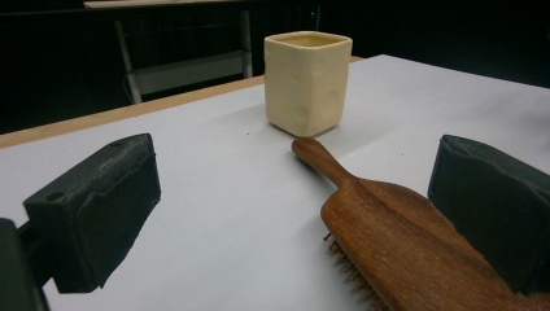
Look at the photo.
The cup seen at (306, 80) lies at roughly 30.5 cm from the camera.
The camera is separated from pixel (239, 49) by 191.7 cm.
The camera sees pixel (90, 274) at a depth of 6.1 cm.
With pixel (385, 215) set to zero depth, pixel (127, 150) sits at -11.0 cm.
